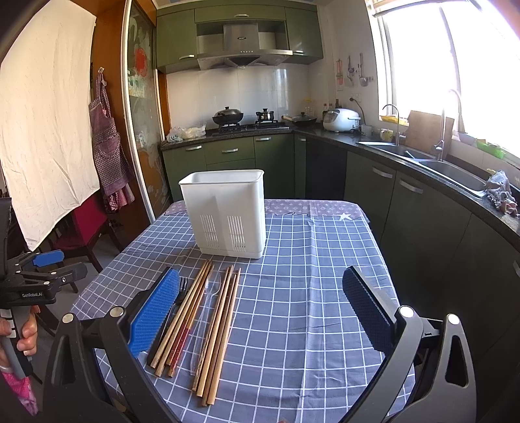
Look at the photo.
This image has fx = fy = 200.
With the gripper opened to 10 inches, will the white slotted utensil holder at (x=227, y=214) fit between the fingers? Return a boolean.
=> True
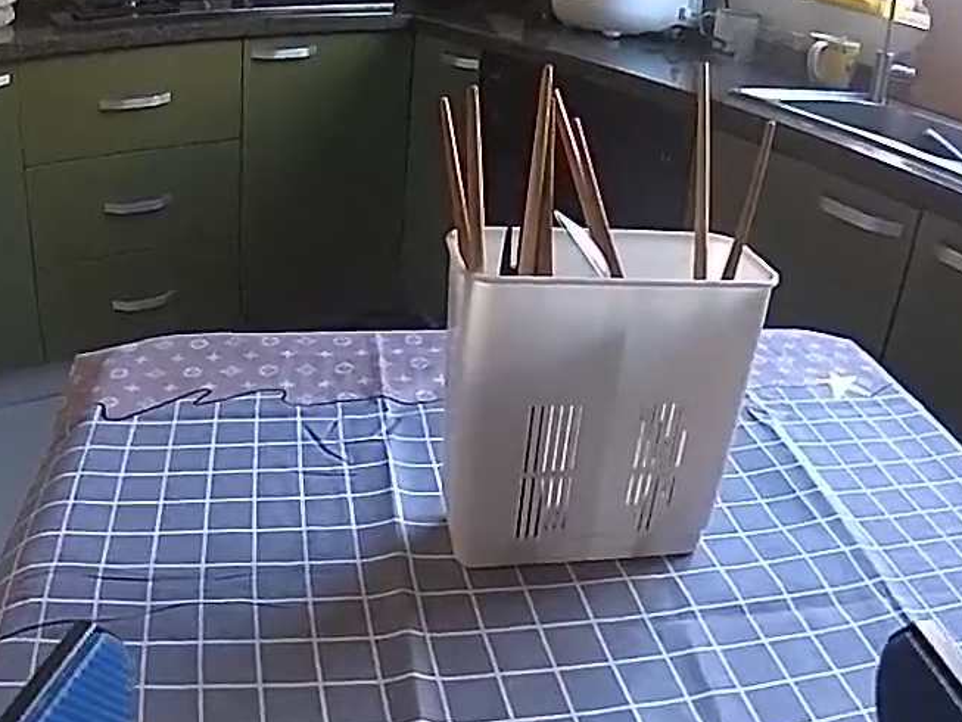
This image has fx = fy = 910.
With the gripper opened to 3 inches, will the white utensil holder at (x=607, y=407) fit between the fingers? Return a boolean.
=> False
